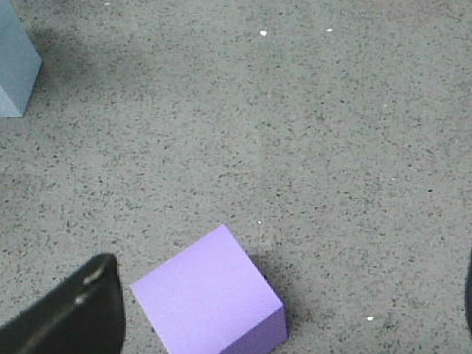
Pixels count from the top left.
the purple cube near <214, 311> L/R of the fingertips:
left
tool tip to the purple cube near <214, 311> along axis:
14.9 centimetres
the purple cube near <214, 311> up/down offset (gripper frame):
down 12.1 centimetres
